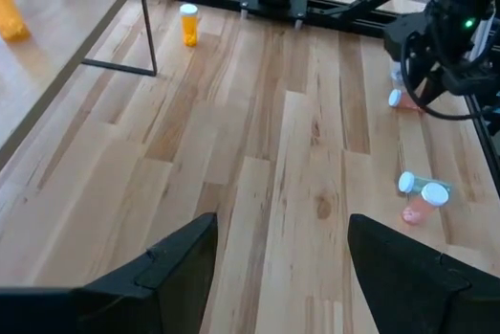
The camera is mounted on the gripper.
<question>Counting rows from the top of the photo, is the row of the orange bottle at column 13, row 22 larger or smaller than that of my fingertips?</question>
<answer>smaller</answer>
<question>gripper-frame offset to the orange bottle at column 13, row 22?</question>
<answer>8.9 inches to the left, 3.5 inches up, 7.8 inches forward</answer>
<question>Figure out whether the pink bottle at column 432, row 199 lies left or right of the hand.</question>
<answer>right</answer>
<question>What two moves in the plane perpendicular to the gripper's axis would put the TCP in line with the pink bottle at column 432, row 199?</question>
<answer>7.0 inches to the right, 3.4 inches down</answer>
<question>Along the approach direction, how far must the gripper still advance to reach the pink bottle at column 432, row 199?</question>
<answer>8.5 inches</answer>
